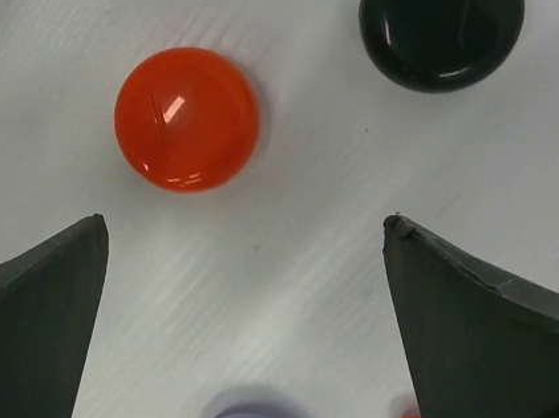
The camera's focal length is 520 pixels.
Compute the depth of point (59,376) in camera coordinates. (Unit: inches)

It's roughly 4.4 inches from the lens.

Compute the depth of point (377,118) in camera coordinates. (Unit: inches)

It's roughly 7.0 inches from the lens.

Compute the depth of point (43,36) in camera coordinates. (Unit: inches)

It's roughly 7.1 inches from the lens.

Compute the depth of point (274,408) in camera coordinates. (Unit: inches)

It's roughly 8.0 inches from the lens.

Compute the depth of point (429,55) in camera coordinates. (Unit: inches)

It's roughly 6.2 inches from the lens.

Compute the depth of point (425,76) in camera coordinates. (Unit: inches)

It's roughly 6.3 inches from the lens.

